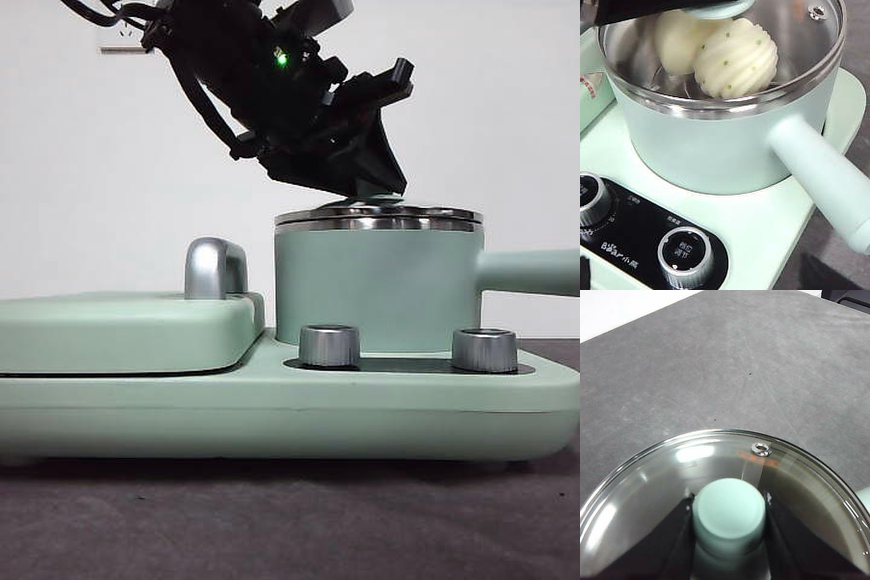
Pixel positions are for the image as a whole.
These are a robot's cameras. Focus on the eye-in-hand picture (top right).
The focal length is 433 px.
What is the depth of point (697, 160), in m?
0.28
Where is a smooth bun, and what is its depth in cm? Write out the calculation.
Position in the image: (677, 37)
Edges: (656, 22), (698, 49)
Span in pixels = sqrt((698 - 656)**2 + (49 - 22)**2) = 50 px
Physical span ~ 3.6 cm
Distance from the camera = focal length * physical span / span in pixels = 433 * 3.6 / 50 = 31.2 cm
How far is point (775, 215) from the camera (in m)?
0.29
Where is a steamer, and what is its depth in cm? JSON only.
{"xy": [714, 142], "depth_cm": 25.8}
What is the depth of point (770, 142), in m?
0.26
